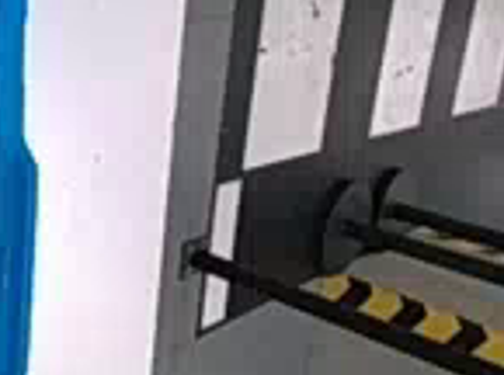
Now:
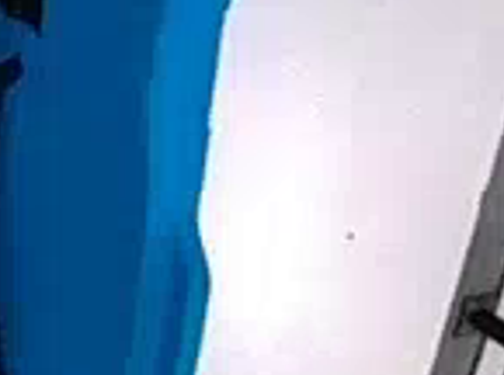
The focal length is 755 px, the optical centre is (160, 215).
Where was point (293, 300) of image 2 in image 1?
[67, 209]
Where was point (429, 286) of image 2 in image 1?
[149, 191]
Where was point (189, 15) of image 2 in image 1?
[6, 28]
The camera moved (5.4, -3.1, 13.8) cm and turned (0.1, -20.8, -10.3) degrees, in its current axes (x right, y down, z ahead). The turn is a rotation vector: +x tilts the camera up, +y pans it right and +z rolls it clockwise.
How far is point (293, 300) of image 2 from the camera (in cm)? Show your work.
Match in image 1: (67, 209)
Lens distortion: small
Corrected for the turn = (67, 209) rotated by (-0.1, 20.8, 10.3) degrees = (346, 219)
Shift in y = 219 - 300 = -81 px
Pixels from centre = 219 - 215 = 4 px
Depth = (focal length · move down - pixels from centre · move ahead) / shift = (755 · (-3.1) - 4 · 13.8) / (-81) = (-2340.5 - 55.2) / (-81) = -2395.7 / (-81) = 29.6 cm
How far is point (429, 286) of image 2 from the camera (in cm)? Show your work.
Match in image 1: (149, 191)
Lens distortion: small
Corrected for the turn = (149, 191) rotated by (-0.1, 20.8, 10.3) degrees = (438, 215)
Shift in y = 215 - 286 = -71 px
Pixels from centre = 215 - 215 = 0 px
Depth = (focal length · move down - pixels from centre · move ahead) / shift = (755 · (-3.1) - 0 · 13.8) / (-71) = (-2340.5 - 0) / (-71) = -2340.5 / (-71) = 33.0 cm
